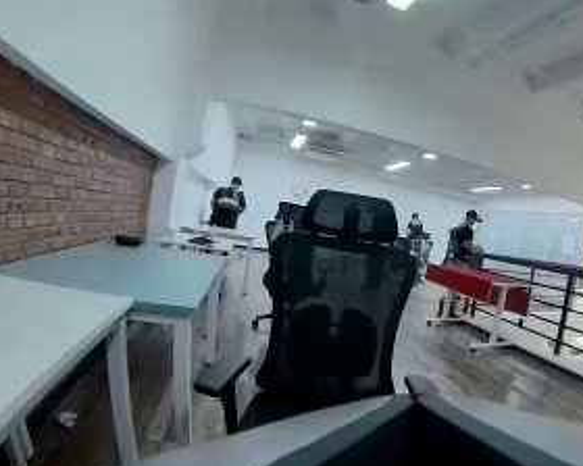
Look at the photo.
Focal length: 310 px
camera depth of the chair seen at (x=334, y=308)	1.09 metres
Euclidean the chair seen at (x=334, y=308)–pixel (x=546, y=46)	3.89 metres
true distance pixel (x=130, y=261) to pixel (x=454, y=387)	2.23 metres
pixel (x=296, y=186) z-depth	5.79 metres
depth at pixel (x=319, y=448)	0.07 metres
